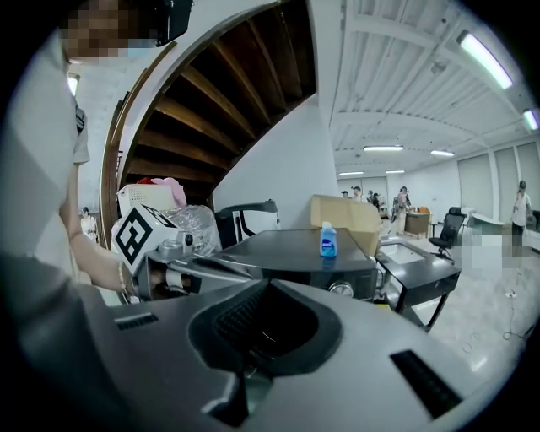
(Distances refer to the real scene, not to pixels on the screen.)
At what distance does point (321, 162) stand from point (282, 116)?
0.727 metres

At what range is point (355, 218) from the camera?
32.94 inches

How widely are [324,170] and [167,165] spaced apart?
5.653ft

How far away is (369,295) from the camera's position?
0.256m

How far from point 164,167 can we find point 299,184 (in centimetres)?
148.5

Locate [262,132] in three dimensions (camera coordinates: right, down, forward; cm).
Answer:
(-10.7, -103.9, 138.1)

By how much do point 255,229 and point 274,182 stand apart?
623 millimetres

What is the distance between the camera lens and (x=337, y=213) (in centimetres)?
87.3

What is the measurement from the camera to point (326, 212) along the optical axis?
0.886 m

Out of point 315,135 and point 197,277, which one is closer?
point 197,277

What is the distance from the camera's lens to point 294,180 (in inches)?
55.84

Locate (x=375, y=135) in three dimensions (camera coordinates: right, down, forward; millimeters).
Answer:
(2288, -1812, 2063)

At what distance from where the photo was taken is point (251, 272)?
1.185ft

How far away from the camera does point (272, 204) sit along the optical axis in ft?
4.235

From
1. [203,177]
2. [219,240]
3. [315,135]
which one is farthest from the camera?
[203,177]

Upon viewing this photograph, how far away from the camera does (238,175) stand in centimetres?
153.5

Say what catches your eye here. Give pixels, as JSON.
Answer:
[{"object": "machine", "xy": [295, 249]}]

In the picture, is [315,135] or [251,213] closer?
[251,213]
